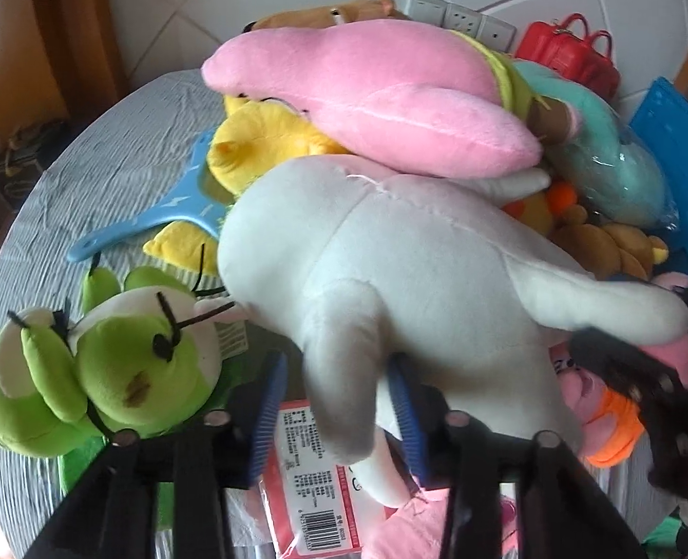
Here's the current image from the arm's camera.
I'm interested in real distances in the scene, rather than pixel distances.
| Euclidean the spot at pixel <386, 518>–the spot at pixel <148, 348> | 6.7 inches. |
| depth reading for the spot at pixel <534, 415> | 3.9 inches. |
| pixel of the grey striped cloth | <93, 188> |
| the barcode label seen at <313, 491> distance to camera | 6.2 inches. |
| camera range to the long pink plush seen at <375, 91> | 5.7 inches. |
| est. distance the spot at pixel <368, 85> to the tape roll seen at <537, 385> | No tape roll visible. |
